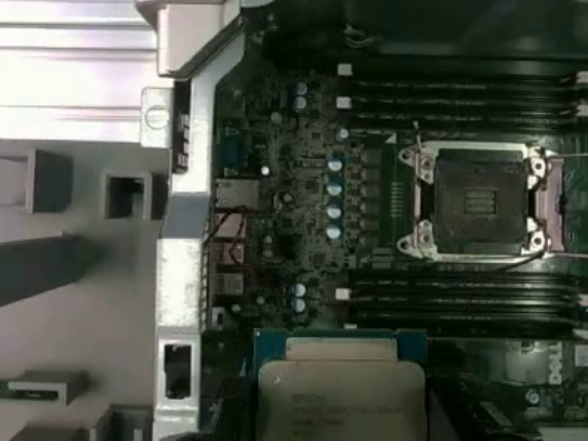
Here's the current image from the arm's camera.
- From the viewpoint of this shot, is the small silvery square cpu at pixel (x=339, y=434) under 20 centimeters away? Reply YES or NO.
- YES.
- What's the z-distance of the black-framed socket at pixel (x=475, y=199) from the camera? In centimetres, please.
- 36.6 centimeters.
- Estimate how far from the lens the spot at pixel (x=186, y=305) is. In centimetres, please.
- 22.0 centimeters.
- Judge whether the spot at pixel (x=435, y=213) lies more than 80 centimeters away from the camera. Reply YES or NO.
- NO.
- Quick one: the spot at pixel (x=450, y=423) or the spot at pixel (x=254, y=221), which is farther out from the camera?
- The spot at pixel (x=254, y=221).
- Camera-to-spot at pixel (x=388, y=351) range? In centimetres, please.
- 15.1 centimeters.
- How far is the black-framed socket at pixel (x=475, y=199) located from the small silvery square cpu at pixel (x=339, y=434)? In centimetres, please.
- 25.0 centimeters.
